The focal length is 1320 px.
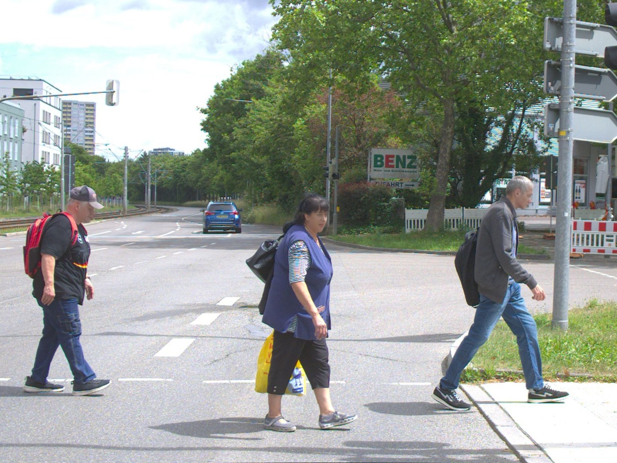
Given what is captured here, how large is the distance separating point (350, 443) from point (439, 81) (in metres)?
41.4

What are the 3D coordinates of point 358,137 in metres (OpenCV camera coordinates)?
(2.34, -4.33, 61.34)

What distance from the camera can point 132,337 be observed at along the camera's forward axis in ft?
47.3

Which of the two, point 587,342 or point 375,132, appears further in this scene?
point 375,132

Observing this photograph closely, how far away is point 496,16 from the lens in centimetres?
3955

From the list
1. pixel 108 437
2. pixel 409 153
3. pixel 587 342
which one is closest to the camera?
pixel 108 437

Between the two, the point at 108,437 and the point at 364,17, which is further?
the point at 364,17

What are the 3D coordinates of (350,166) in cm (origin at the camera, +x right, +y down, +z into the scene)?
(186, -287, 5860)

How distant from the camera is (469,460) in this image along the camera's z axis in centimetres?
792

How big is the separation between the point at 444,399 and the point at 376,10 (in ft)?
113

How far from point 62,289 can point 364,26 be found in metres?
33.7

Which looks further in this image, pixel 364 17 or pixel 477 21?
pixel 364 17

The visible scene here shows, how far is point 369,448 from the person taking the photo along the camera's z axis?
8.36 meters

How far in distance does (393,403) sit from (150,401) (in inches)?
73.9

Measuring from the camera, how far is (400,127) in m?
52.6

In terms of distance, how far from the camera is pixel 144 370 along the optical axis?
1188cm

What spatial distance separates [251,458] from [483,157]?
4629cm

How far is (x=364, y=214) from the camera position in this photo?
175 ft

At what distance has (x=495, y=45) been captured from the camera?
131 feet

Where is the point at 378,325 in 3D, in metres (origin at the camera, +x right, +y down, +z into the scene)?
(0.86, 1.15, 16.19)

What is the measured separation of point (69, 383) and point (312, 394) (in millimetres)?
2305

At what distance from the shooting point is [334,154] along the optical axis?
2348 inches

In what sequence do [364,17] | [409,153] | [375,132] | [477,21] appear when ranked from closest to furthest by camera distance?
1. [477,21]
2. [364,17]
3. [409,153]
4. [375,132]
